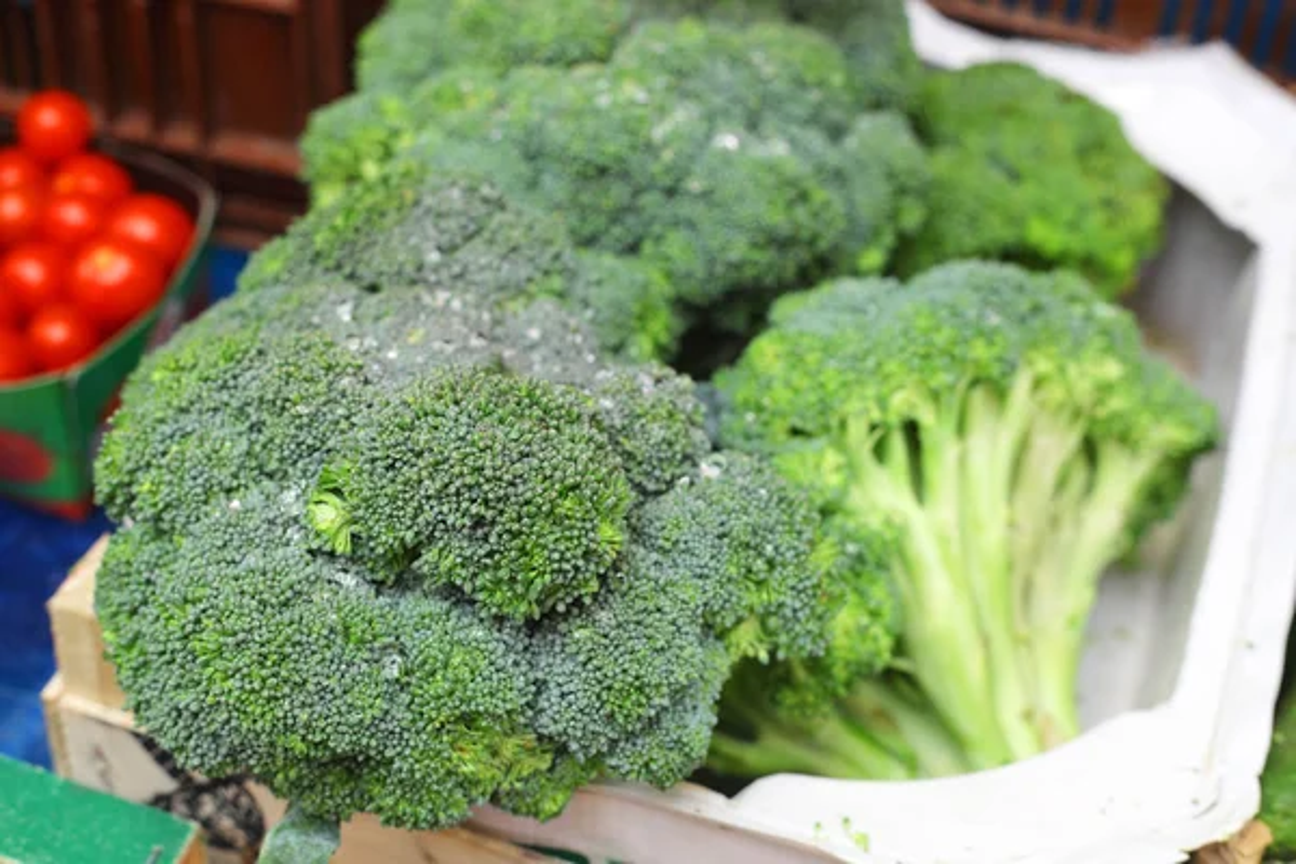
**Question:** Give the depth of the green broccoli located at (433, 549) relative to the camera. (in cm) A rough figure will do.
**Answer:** 46cm

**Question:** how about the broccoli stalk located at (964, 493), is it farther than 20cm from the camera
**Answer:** Yes

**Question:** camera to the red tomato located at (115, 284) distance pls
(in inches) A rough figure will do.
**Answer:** 26in

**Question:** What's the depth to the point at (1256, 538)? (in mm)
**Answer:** 537mm

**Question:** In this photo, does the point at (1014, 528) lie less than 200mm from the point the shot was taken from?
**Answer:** No

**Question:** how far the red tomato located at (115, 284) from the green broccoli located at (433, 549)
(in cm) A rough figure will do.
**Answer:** 25cm

